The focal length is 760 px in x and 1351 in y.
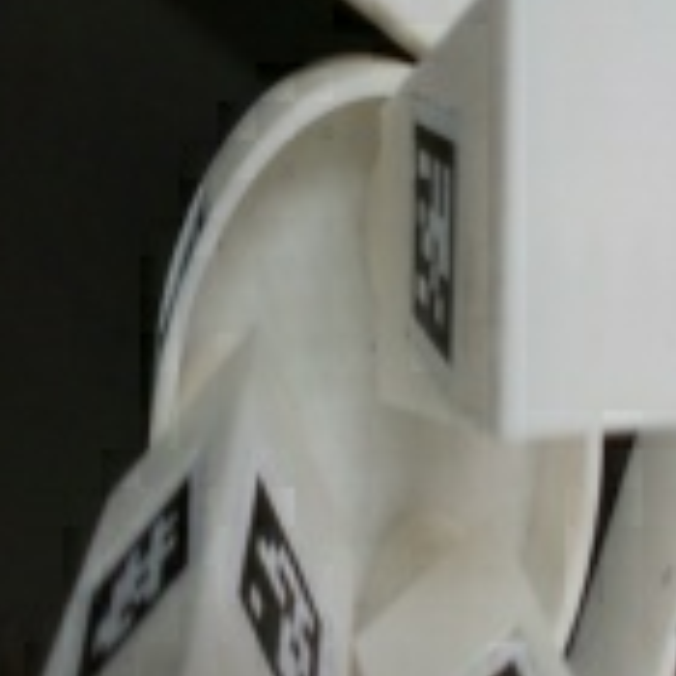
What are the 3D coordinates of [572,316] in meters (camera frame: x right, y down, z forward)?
(0.030, -0.002, 0.101)

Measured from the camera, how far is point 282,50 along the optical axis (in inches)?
7.03

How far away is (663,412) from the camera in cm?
10.6

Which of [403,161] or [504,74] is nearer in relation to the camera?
[504,74]

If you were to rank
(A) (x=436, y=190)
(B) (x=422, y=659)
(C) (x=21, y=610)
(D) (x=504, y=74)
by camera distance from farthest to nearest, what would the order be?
(C) (x=21, y=610), (B) (x=422, y=659), (A) (x=436, y=190), (D) (x=504, y=74)

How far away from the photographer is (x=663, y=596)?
0.634 ft

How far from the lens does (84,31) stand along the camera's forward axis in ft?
0.552

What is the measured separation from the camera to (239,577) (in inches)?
4.43

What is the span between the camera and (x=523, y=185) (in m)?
0.097

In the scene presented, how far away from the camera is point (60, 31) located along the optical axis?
167mm

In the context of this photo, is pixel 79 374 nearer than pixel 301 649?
No

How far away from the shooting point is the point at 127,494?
14.2 centimetres

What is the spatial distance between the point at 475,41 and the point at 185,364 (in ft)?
0.277

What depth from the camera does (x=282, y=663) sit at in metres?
0.117

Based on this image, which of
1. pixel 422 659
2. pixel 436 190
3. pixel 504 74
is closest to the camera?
pixel 504 74

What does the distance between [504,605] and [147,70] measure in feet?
0.338

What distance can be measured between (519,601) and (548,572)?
3.2 cm

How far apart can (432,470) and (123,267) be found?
0.265ft

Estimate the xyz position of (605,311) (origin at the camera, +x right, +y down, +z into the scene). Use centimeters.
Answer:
(3.5, -0.2, 10.2)

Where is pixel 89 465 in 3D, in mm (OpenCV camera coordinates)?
(-60, 17, 182)

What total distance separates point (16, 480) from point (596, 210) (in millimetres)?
138

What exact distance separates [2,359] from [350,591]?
8.7cm

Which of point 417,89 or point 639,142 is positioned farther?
point 417,89
